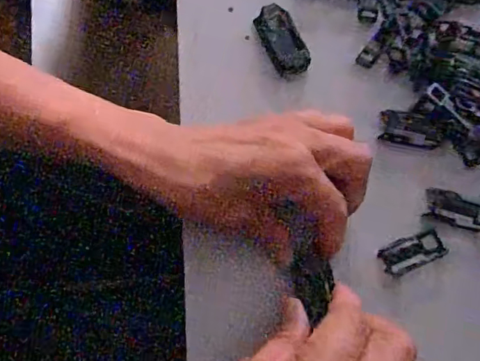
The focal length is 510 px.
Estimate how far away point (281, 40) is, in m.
0.332
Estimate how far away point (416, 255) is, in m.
0.316
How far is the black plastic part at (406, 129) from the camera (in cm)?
32.8
